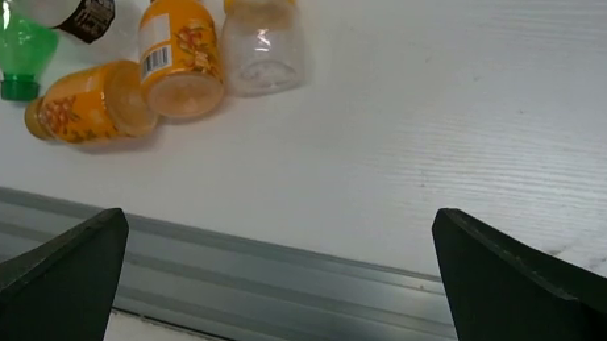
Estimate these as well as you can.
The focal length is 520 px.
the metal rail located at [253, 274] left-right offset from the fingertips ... Left by 0.8 inches.
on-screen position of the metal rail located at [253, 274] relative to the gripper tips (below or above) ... Below.
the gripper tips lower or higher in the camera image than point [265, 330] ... Higher.
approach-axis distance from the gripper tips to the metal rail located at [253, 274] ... 4.2 inches.
